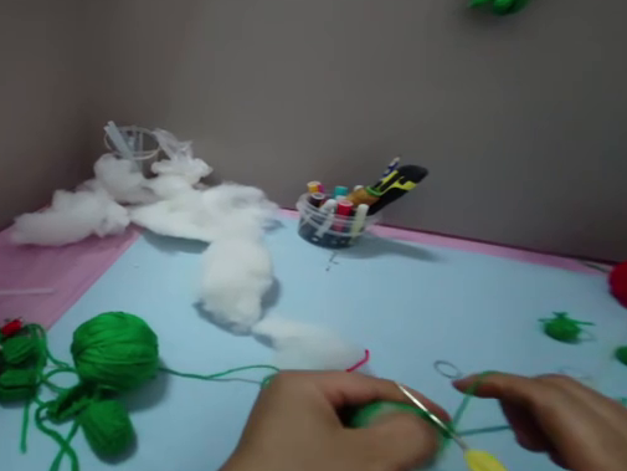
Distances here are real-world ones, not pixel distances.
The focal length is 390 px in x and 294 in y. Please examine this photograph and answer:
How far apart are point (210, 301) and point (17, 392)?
180mm

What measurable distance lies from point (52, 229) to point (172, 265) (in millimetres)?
150

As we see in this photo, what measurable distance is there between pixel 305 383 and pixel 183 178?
0.383 m

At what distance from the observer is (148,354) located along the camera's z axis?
0.910ft

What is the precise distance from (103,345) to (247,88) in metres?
0.507

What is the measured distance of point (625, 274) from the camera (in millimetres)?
601

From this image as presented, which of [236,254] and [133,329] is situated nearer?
[133,329]

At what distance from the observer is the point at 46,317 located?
1.056ft

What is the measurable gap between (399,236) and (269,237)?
190mm

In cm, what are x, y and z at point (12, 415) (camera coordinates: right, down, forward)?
(-20.0, 17.1, 24.3)

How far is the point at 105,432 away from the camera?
24.0 cm

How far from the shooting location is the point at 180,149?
1.742 feet

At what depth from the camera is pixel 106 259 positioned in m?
0.419

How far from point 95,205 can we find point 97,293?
0.444ft

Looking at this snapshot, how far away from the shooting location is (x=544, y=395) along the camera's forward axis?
23.7 cm

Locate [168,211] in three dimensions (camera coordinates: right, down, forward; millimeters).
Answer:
(-173, -35, 472)

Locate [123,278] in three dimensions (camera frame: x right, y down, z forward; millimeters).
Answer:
(-197, 68, 401)

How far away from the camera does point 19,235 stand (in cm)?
36.3

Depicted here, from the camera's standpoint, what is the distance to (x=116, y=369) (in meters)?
0.263
